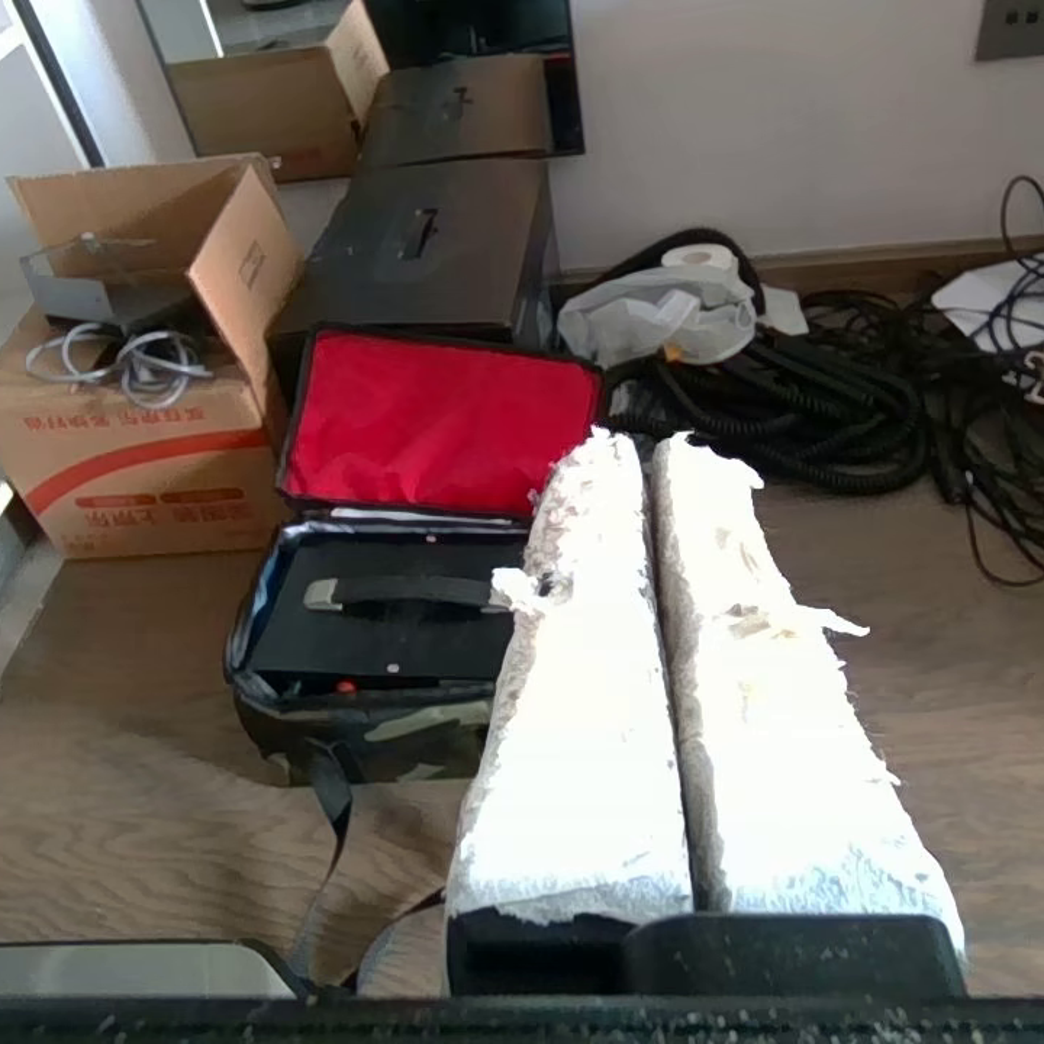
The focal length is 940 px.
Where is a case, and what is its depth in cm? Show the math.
Position in the image: (434, 422)
Endpoints: (347, 779), (462, 341)
Apparent size = sqrt((462 - 347)^2 + (779 - 341)^2) = 453 px
True size ≈ 41.9 cm
Depth = focal length * true size / apparent size = 940 * 41.9 / 453 = 86.9 cm
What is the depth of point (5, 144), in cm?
116.3
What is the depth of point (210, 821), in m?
0.840
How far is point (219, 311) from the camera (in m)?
0.883
